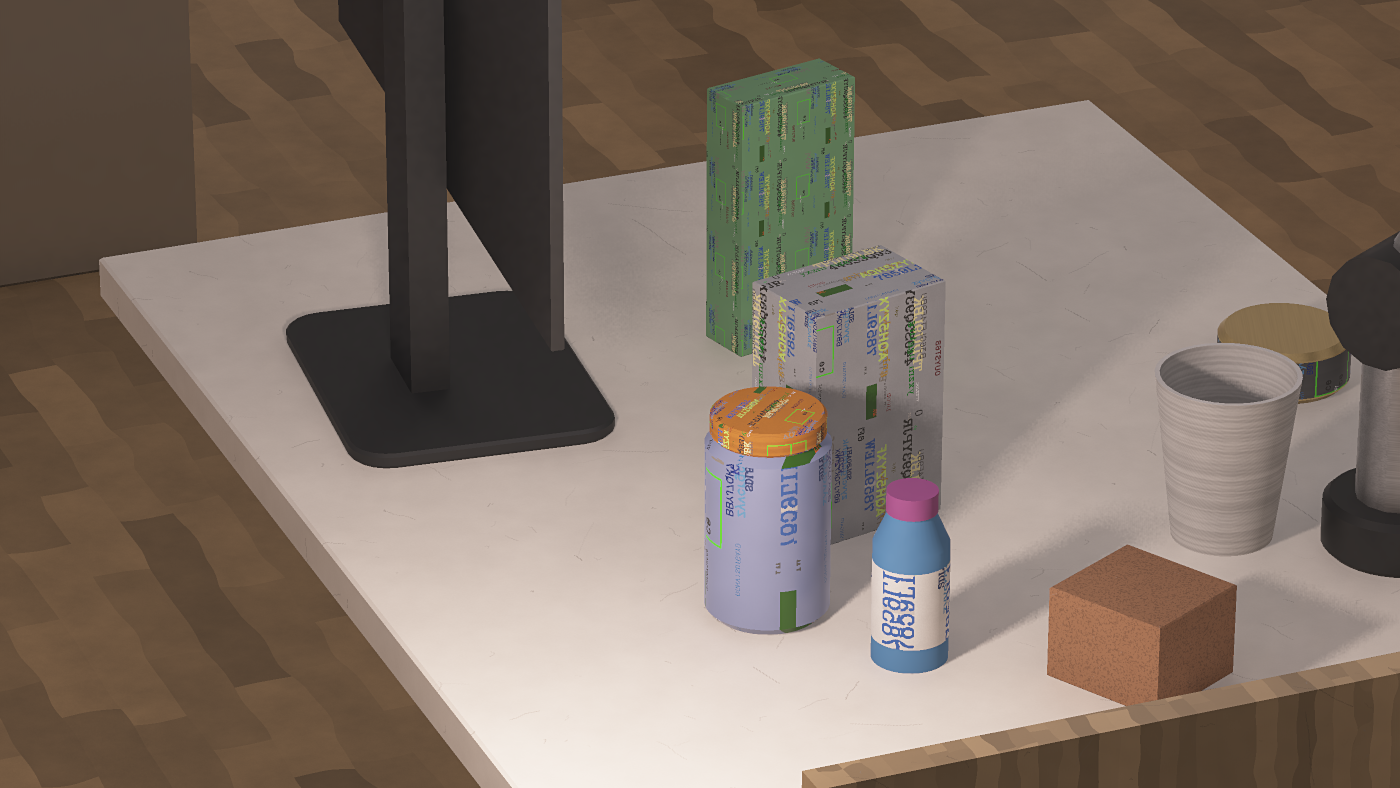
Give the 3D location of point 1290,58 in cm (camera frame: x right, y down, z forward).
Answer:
(58.9, -33.5, 592.6)

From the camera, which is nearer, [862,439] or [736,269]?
[862,439]

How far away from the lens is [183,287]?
12.783 feet

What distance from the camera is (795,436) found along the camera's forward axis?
340.2 centimetres

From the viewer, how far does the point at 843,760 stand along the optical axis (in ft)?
10.895

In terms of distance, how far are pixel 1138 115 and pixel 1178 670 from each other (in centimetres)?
246.6

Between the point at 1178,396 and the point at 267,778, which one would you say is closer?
the point at 1178,396

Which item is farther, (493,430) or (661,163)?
(661,163)

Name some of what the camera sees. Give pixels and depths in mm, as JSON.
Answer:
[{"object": "monitor", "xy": [508, 187], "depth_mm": 3522}, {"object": "bottle", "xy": [910, 581], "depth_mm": 3388}]

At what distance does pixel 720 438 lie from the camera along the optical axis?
11.204 feet

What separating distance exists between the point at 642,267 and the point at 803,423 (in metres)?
0.533

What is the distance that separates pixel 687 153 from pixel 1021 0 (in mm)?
525

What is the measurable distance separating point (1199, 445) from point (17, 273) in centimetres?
211.8

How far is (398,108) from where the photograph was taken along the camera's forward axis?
12.022ft

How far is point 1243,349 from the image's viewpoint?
3.567 m

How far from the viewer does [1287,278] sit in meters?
3.914

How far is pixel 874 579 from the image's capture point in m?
3.404

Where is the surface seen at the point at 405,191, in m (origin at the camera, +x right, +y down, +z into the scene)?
(-0.182, -0.125, 3.674)
